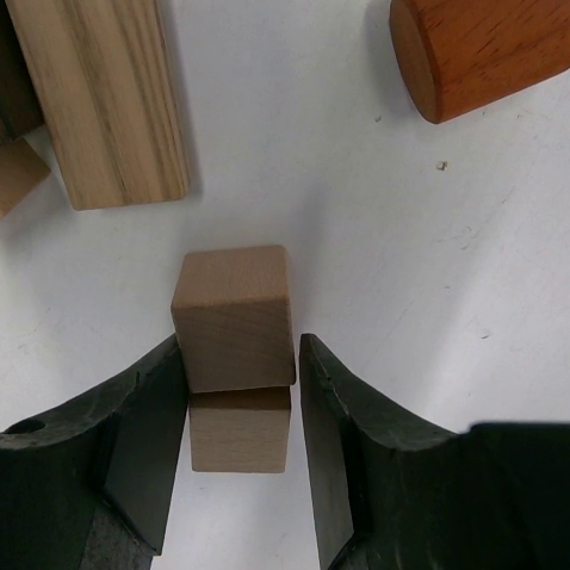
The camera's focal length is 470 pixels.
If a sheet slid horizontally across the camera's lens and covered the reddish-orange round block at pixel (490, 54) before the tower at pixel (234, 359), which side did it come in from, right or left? Right.
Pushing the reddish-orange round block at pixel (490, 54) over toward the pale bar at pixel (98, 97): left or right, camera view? Left.
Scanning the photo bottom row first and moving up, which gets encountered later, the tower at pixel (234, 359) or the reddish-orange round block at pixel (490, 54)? The reddish-orange round block.
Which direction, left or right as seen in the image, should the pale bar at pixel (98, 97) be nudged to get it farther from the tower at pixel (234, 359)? Left.
